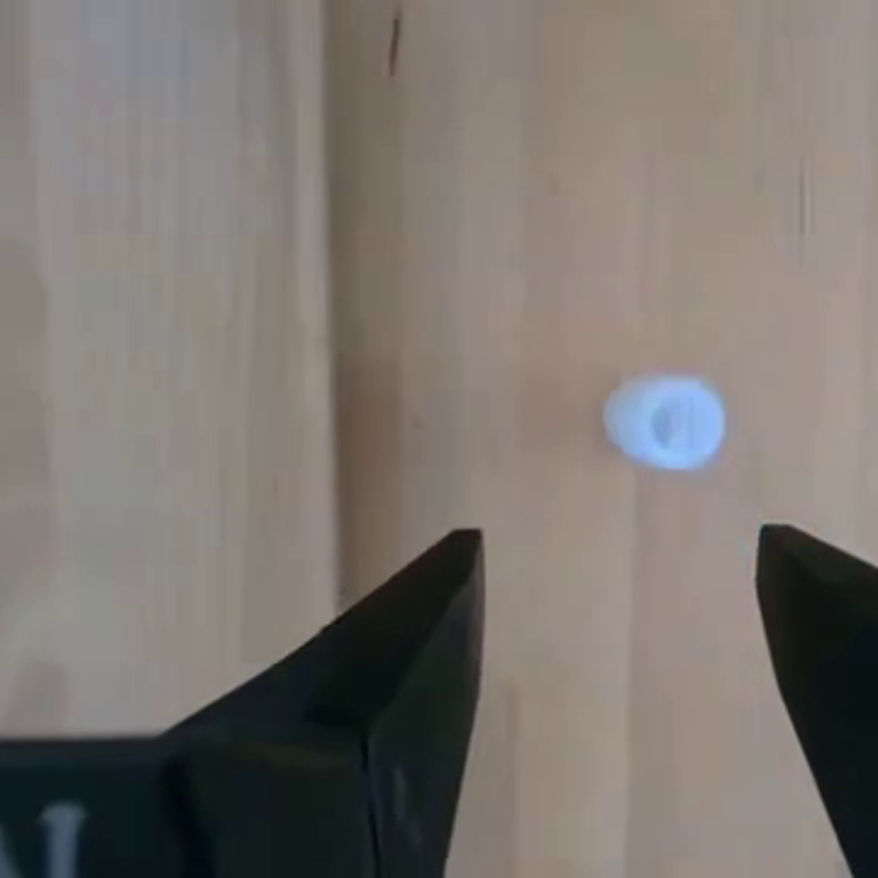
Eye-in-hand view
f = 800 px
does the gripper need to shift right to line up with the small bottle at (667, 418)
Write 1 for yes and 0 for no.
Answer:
1
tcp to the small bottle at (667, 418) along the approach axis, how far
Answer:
15.3 centimetres
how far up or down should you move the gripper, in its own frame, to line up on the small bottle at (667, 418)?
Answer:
3.0 centimetres down
